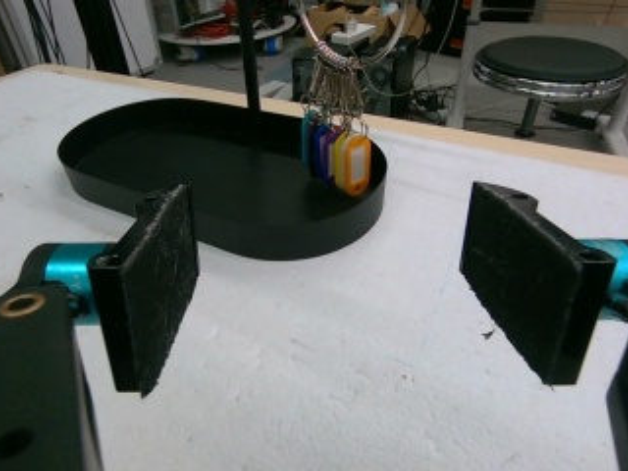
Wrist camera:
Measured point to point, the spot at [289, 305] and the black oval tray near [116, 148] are 277 millimeters apart.
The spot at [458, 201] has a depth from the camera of 334 millimeters.
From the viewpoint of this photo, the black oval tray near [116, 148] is 417 millimeters away.
